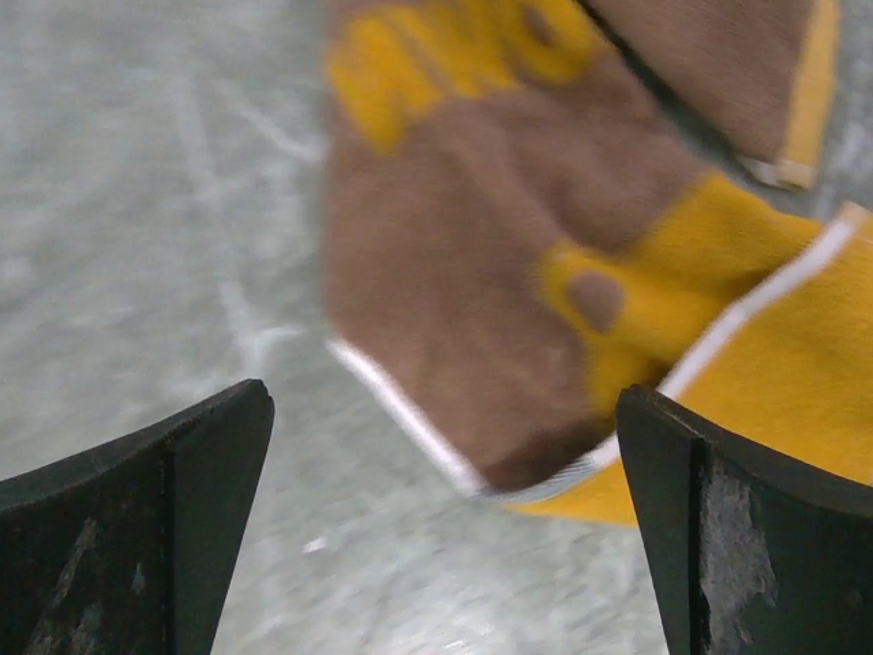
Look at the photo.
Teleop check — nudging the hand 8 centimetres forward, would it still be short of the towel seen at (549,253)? No.
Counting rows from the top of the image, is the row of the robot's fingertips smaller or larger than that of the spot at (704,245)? Larger.
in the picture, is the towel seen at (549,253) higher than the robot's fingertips Yes.
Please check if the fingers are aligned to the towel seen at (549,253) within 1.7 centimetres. No.
